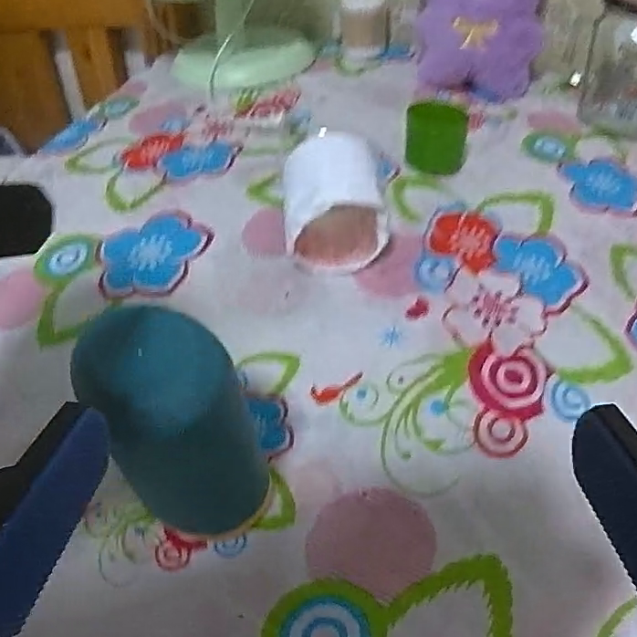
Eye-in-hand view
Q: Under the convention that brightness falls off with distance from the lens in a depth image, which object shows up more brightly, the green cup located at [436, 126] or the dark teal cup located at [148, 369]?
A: The dark teal cup.
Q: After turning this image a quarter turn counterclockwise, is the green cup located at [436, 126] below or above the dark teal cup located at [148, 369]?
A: Above.
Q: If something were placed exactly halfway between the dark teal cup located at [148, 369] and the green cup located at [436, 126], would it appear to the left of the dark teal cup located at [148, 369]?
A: No.
